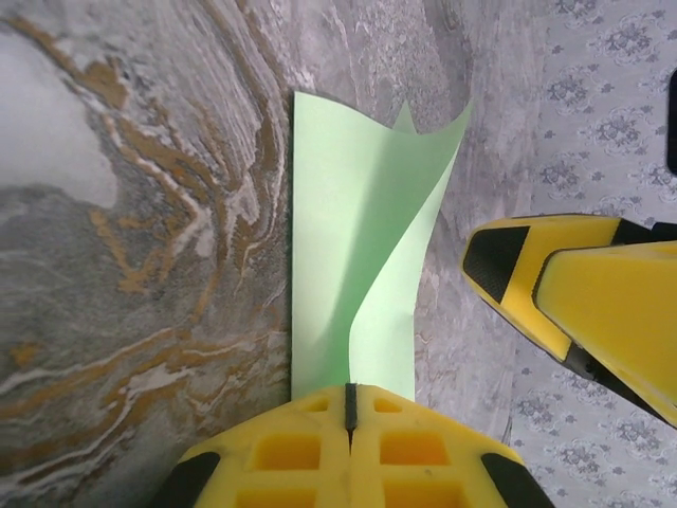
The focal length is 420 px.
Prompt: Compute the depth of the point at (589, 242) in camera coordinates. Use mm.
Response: 149 mm

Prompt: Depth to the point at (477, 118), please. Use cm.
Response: 23.1 cm

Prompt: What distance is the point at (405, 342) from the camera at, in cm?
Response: 14.5 cm

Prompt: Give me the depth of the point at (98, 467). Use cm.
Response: 5.5 cm

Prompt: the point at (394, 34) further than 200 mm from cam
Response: No

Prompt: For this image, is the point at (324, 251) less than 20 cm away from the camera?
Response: Yes

